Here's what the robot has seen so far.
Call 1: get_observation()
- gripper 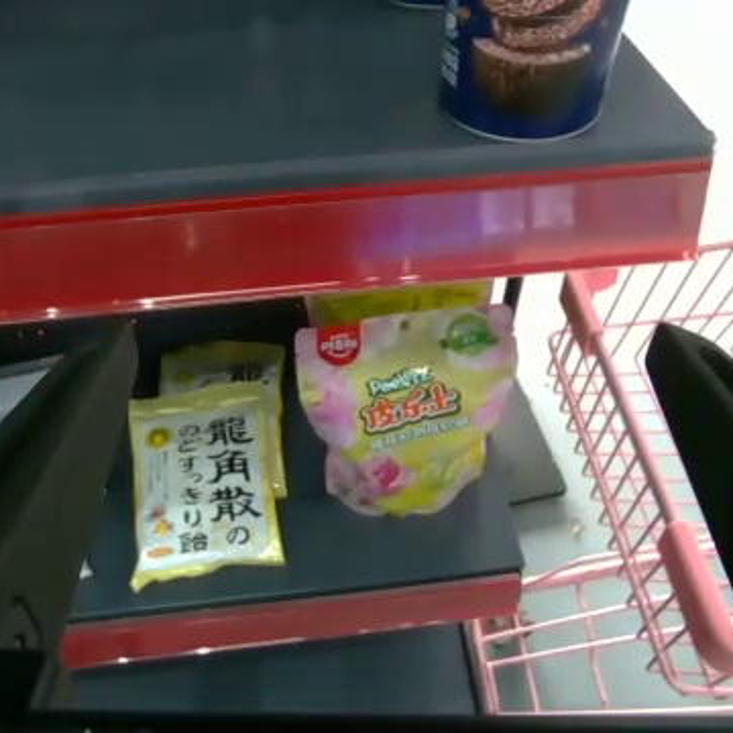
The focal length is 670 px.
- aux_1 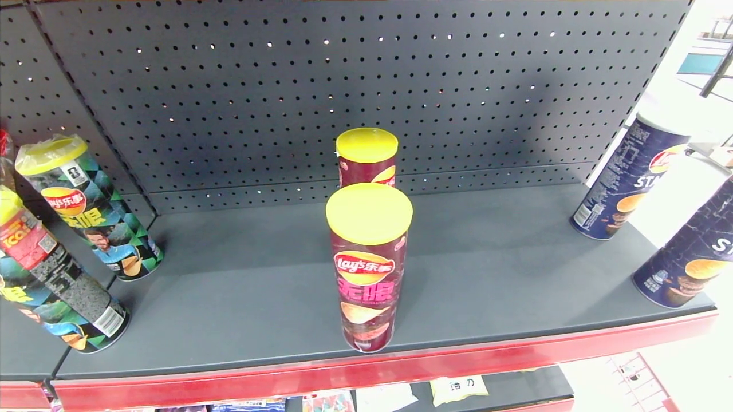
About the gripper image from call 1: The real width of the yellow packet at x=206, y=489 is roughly 121 millimeters.
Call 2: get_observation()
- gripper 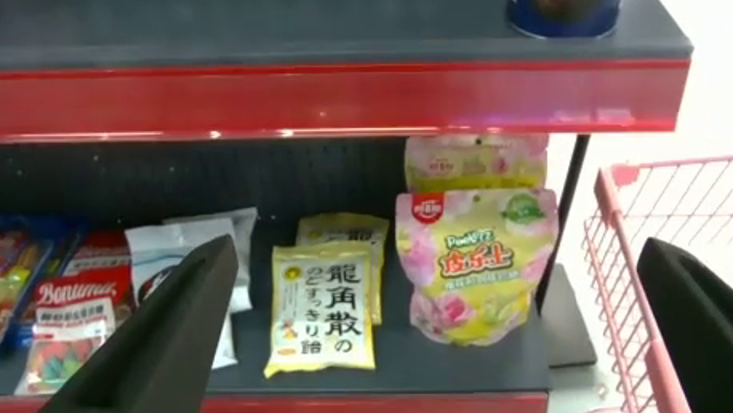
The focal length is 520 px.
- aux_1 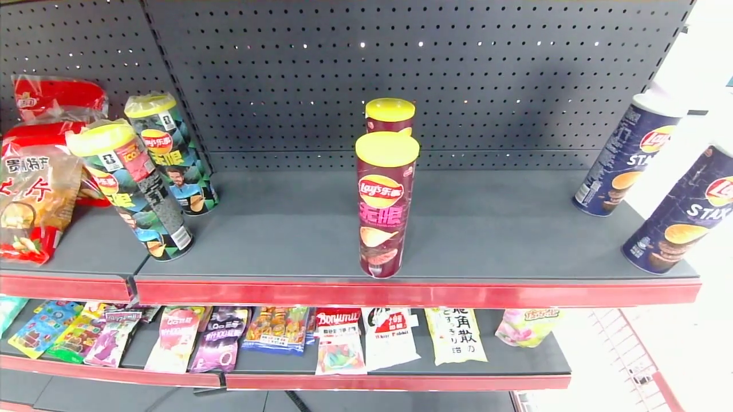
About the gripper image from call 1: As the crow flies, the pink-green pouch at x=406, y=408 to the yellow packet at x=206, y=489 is 207 millimeters.
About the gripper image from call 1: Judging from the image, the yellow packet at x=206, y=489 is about 172 millimeters long.
